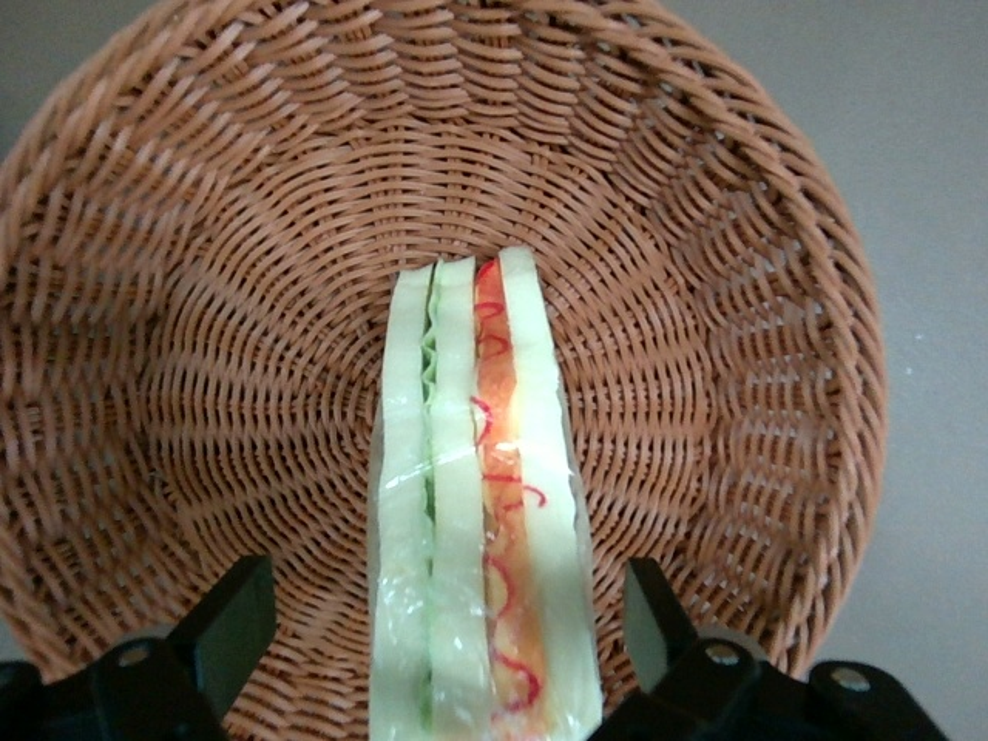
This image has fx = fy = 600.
the basket located at [201, 309] distance (gripper tips) (centimeters): 13.9
